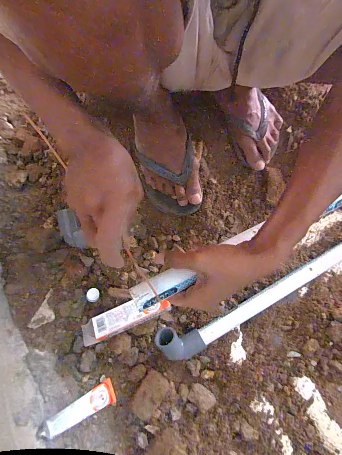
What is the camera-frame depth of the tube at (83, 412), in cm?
41.6
